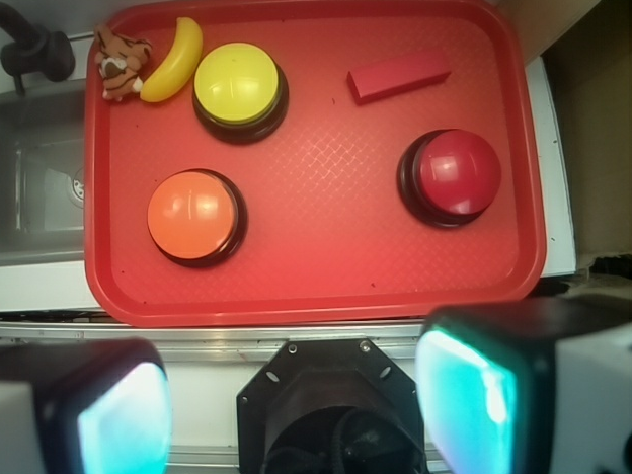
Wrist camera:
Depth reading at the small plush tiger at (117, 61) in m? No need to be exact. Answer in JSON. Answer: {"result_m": 0.29}
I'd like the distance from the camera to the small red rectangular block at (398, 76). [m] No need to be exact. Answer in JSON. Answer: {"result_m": 0.31}
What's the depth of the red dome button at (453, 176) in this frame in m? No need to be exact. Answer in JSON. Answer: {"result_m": 0.28}
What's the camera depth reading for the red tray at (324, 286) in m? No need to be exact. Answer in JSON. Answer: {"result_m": 0.30}
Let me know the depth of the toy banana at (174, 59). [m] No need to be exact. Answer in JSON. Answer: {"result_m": 0.29}
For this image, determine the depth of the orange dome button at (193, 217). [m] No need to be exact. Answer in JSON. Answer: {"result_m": 0.27}
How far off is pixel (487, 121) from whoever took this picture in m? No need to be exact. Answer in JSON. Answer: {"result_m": 0.32}
